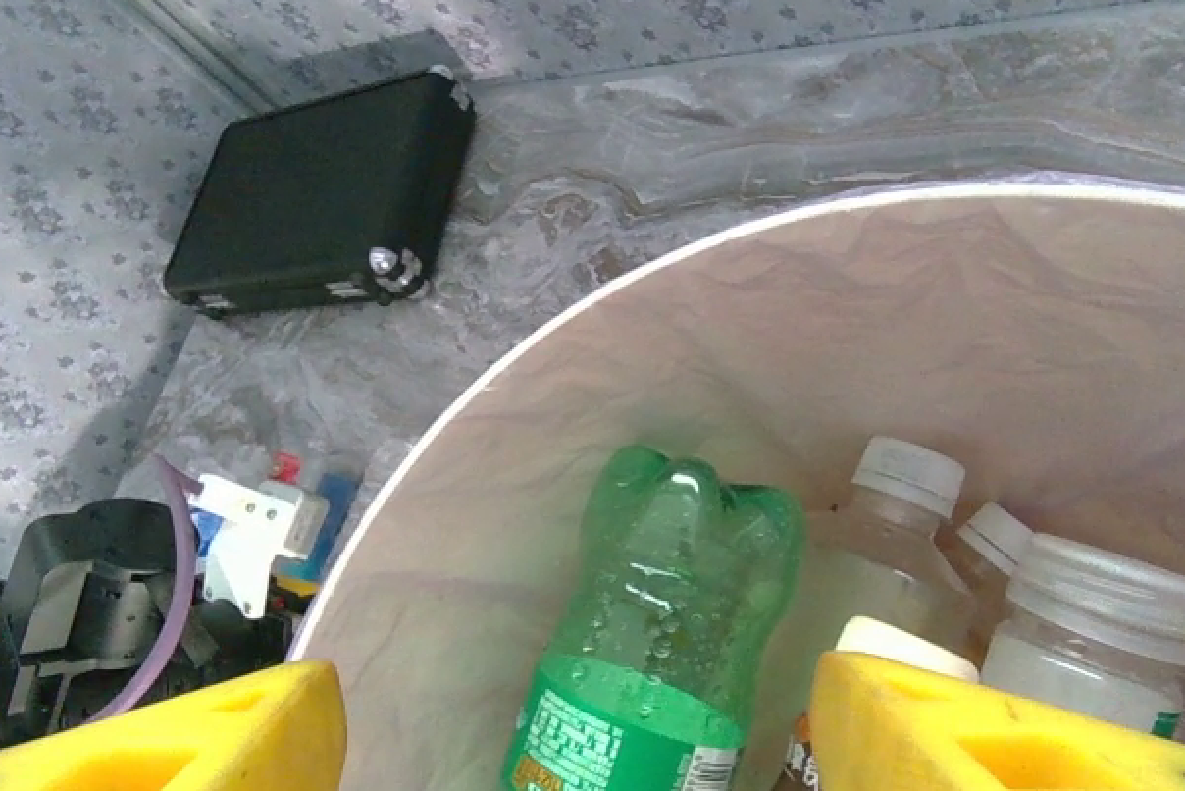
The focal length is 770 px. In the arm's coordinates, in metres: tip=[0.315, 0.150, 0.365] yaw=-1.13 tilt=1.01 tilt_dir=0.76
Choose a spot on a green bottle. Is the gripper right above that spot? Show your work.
Green bottle: pixel (656, 678)
Where the gripper would land: (904, 778)
Offset right in the image ≈ -0.029 m
Offset up in the image ≈ 0.017 m
Image right, in the arm's axes = (cos(yaw), sin(yaw)) = (cos(-1.13), sin(-1.13)) = (0.427, -0.904)
Image up, in the arm's axes = (-sin(yaw), cos(yaw)) = (0.904, 0.427)
Move = offset right · image right + offset up · image up = -0.029 · (0.427, -0.904) + 0.017 · (0.904, 0.427) = (0.003, 0.033) m
New position = tip + move = (0.315, 0.150) + (0.003, 0.033) = (0.318, 0.183) m
Length of the move = √(0.003² + 0.033²) = 0.033 m
Lined up (within 0.02 m)? 0.033 ≥ 0.02, so no
